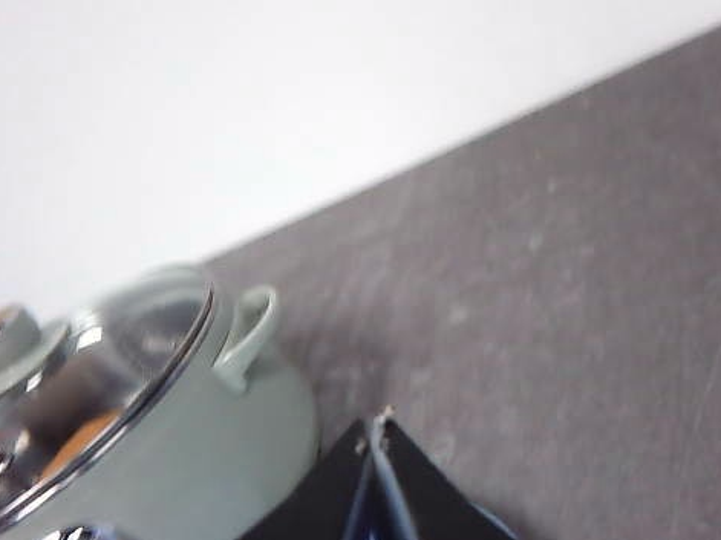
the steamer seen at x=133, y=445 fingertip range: 245 millimeters.
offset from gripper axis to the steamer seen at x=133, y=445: 118 millimeters to the left and 118 millimeters down.
